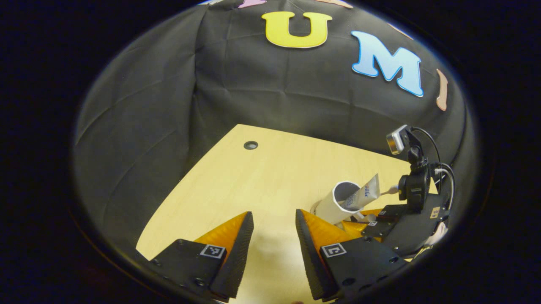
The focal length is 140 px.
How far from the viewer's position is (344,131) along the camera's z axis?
0.626 metres

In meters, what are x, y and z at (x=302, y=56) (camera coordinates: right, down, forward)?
(0.149, -0.507, 0.454)

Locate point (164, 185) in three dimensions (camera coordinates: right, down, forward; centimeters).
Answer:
(-66.0, 23.2, 62.0)

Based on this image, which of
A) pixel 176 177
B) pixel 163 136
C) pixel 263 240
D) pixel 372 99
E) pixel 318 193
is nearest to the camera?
pixel 263 240

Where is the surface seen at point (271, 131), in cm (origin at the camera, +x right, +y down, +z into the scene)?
(0.7, -12.7, 66.5)

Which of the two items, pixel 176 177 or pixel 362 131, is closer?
pixel 362 131

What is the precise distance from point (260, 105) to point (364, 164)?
0.622 meters

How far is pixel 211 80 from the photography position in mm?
668

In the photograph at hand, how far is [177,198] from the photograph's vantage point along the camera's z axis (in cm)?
31.5

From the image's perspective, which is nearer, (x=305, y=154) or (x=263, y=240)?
(x=263, y=240)

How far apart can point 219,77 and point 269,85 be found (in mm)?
329

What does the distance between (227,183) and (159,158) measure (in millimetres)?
537

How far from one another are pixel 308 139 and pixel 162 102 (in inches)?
31.40

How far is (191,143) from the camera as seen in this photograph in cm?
86.8

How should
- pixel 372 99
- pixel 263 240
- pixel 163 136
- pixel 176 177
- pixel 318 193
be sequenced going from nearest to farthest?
1. pixel 263 240
2. pixel 318 193
3. pixel 372 99
4. pixel 163 136
5. pixel 176 177

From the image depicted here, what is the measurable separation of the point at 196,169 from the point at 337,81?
0.724 meters

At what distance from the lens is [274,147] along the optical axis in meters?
0.552

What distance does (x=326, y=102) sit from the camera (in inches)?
22.33

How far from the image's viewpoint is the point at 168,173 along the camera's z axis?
25.55 inches

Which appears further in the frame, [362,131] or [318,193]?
[362,131]

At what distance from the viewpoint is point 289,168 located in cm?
44.7

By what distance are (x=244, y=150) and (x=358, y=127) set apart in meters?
0.578

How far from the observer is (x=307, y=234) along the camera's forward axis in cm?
9.5
